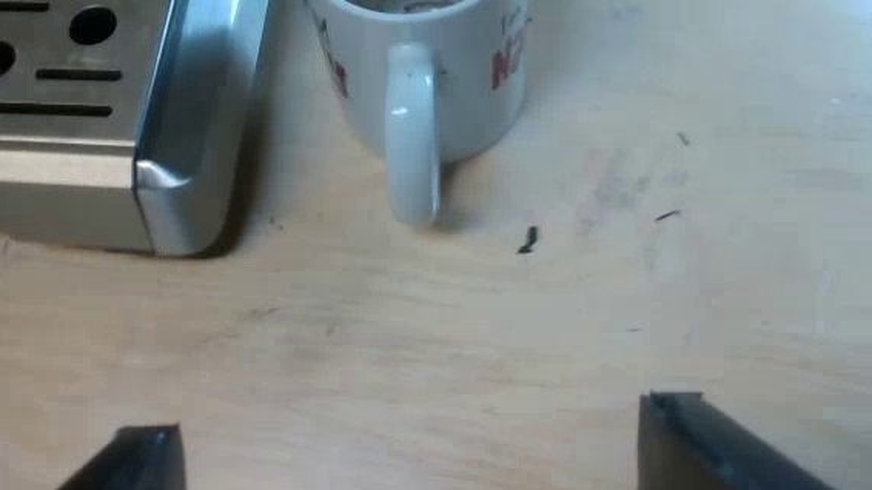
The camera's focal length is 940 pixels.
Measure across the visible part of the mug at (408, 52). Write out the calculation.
True size ≈ 7.7 cm
Endpoints: (324, 52), (524, 52)
Size in pixels = 524 - 324 = 200 px
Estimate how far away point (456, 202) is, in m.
0.385
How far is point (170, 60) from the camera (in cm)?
35.9
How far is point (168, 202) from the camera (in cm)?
34.7
